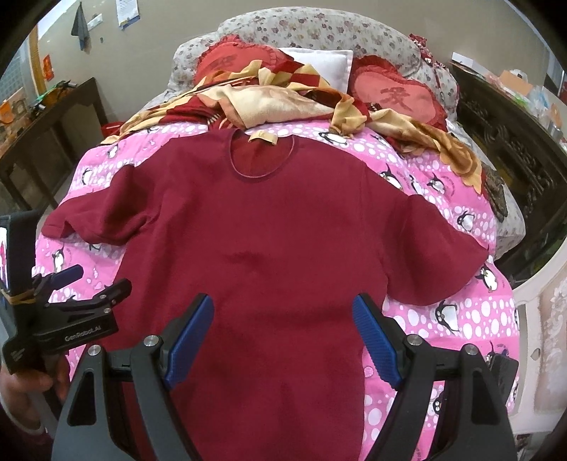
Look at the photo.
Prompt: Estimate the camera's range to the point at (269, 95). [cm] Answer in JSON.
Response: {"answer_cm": 34.2}

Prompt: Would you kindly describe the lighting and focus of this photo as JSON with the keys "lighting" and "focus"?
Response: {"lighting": "bright and fairly even", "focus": "mostly sharp"}

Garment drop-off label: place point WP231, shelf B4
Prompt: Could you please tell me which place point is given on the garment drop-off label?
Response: WP231

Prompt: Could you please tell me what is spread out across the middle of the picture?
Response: It is a dark red long-sleeved top.

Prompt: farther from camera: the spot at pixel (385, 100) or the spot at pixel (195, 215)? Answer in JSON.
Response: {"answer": "spot at pixel (385, 100)"}

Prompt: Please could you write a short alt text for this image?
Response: Two robot grippers reach toward a garment laid out on a bed with a pink penguin-patterned sheet.

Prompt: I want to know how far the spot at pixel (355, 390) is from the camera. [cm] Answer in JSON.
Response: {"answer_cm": 17.3}

